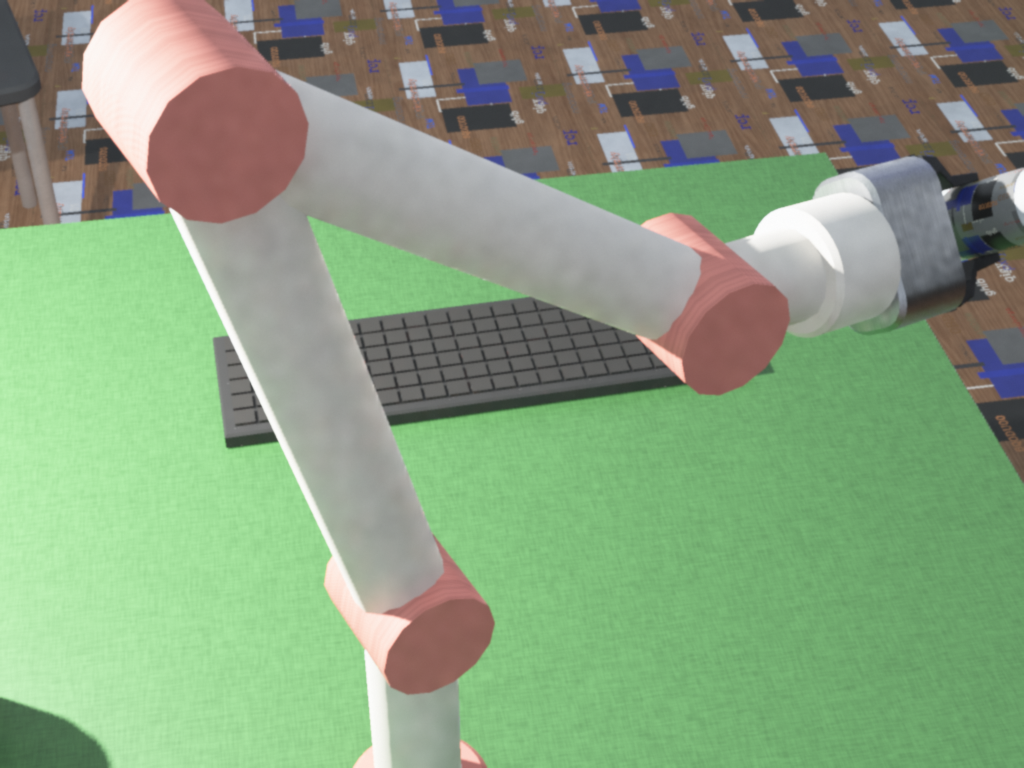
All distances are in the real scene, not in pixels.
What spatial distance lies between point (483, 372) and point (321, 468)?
56.5cm

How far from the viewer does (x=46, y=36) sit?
367.5cm

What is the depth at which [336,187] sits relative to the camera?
689 mm

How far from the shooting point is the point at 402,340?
1.381 m

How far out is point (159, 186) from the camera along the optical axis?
2.086 feet

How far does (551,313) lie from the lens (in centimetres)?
141.0

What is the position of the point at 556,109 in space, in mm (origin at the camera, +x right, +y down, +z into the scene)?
(92, -567, 3431)

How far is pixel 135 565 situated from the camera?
120.5cm

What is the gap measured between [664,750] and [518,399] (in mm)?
354

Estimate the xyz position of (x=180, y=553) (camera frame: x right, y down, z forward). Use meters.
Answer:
(-0.243, 0.124, 1.214)

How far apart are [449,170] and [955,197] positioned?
38.3cm

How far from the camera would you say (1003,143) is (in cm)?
332.7

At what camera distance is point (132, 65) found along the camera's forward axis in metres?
0.641

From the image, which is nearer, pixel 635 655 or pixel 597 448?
pixel 635 655

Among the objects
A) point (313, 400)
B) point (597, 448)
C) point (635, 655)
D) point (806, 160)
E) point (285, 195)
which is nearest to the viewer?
point (285, 195)

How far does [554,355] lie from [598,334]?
45 millimetres

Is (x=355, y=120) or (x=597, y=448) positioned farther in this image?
(x=597, y=448)

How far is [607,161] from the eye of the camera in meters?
3.275

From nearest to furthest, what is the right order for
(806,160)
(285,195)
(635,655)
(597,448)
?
(285,195)
(635,655)
(597,448)
(806,160)

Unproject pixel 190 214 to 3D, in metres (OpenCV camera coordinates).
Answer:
(-0.126, -0.066, 0.650)

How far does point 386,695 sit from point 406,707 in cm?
1.3

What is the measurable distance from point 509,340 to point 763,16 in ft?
8.400
